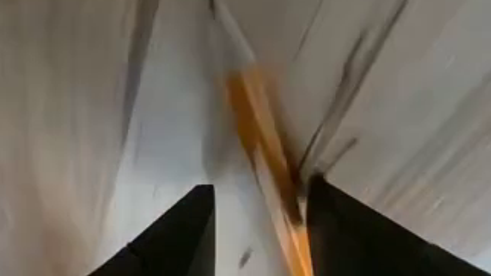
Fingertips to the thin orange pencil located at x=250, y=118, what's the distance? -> It measures 1.0in.
